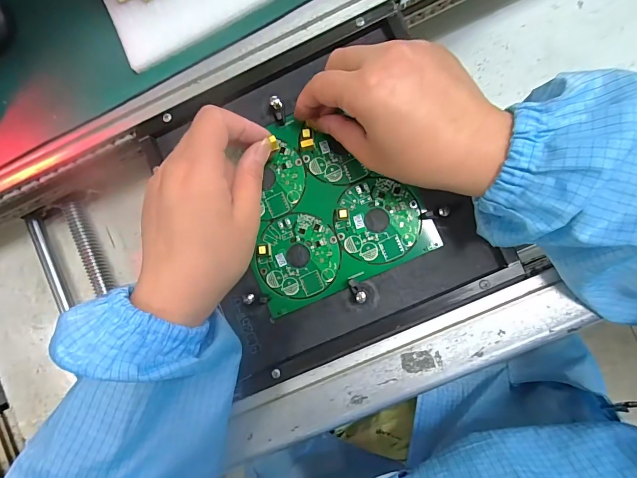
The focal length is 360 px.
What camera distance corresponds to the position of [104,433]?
21.7 cm

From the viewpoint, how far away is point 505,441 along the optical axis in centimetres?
24.9

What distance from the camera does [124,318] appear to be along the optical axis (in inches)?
8.35

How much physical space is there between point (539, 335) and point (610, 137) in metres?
0.147

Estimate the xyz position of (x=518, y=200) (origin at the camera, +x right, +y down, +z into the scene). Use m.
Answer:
(0.112, -0.021, 0.204)

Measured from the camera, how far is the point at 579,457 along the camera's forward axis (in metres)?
0.226

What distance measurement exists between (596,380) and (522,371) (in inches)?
3.72

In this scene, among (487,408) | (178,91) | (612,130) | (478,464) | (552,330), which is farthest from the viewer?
(487,408)

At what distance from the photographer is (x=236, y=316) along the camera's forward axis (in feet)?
0.970

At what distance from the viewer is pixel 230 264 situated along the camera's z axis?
234 mm

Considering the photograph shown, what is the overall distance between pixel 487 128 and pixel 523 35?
25.9 cm

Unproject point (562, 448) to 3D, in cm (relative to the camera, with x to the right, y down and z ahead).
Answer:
(15.7, 13.5, 23.5)

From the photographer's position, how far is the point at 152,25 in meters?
0.297

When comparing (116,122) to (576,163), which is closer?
(576,163)

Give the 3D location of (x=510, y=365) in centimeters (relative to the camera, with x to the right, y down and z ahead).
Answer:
(21.1, 13.9, 40.1)

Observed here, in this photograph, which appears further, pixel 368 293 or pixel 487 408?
pixel 487 408

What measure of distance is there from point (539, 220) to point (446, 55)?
11.1 centimetres

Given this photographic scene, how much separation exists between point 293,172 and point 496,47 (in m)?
0.275

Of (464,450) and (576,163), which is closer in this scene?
(576,163)

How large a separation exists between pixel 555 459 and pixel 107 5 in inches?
18.36

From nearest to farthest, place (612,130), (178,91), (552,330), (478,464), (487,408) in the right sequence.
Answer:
(612,130)
(478,464)
(552,330)
(178,91)
(487,408)

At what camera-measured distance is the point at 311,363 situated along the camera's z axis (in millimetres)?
283

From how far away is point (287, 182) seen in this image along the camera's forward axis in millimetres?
295
